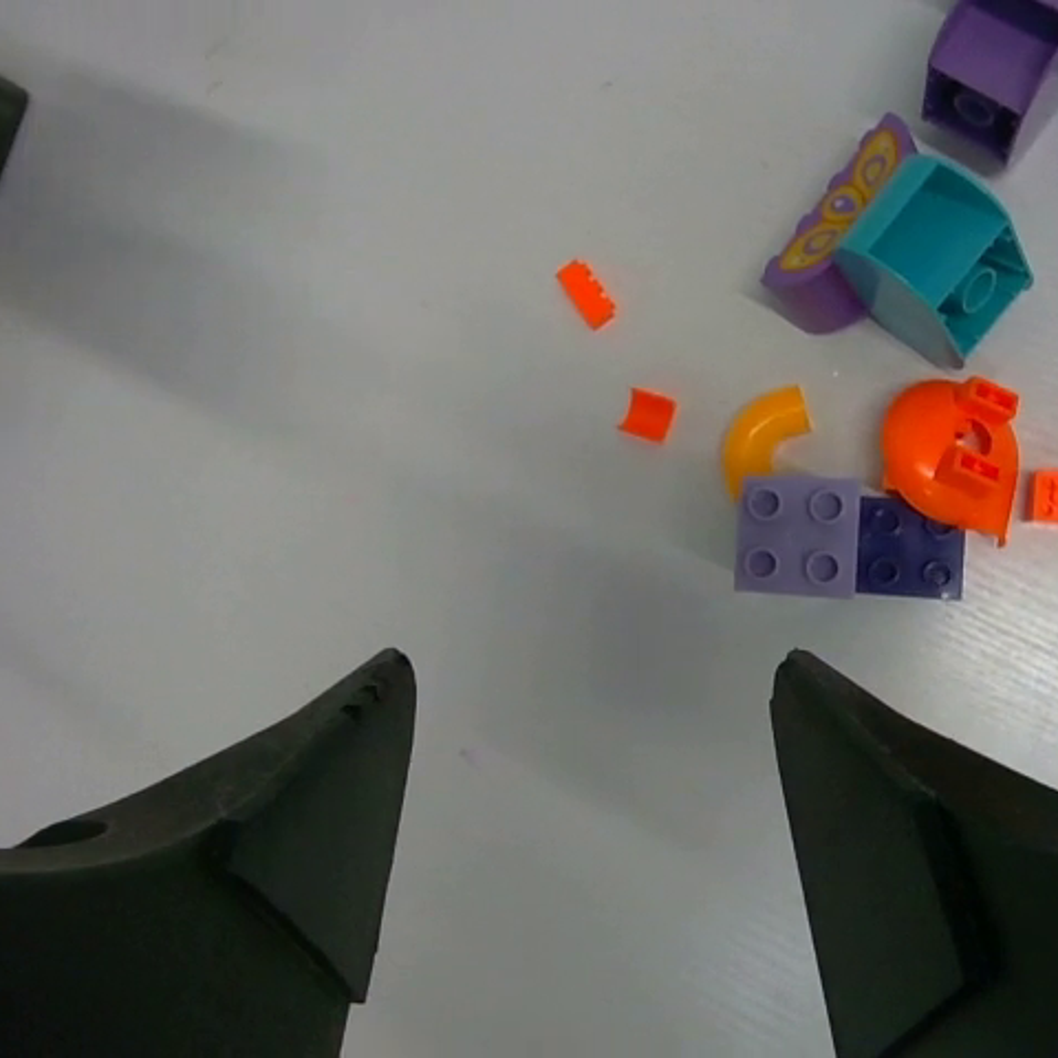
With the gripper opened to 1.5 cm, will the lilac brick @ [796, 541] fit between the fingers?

No

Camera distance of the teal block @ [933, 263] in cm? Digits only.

23.3

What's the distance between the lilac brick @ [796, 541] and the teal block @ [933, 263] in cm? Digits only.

8.5

